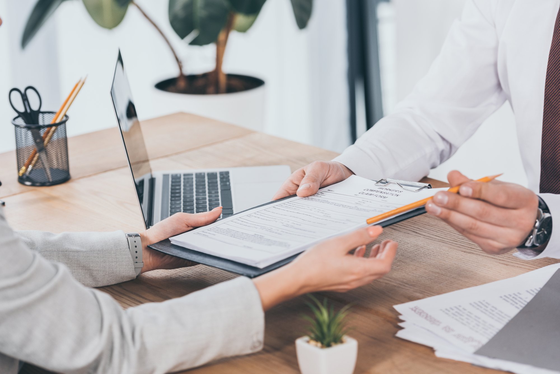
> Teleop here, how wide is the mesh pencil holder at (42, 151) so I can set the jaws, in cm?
8.3
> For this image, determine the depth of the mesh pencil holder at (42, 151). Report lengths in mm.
1351
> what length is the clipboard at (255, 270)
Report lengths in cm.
32.8
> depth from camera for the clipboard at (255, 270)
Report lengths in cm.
92.9
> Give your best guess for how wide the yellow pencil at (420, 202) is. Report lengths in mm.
6
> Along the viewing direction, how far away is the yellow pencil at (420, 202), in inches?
38.4
